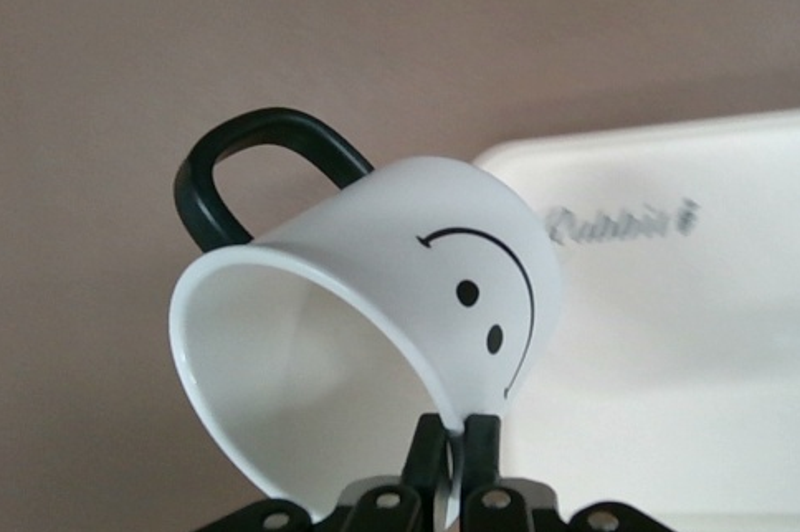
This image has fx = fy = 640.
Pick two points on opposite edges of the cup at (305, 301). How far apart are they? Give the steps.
Real span ≈ 10.6 cm
Edges: (178, 374), (506, 187)
Span in pixels = √((506 - 178)² + (374 - 187)²) = 378 px
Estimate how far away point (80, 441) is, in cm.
41.1
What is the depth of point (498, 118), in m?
0.325
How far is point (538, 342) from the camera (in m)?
0.197
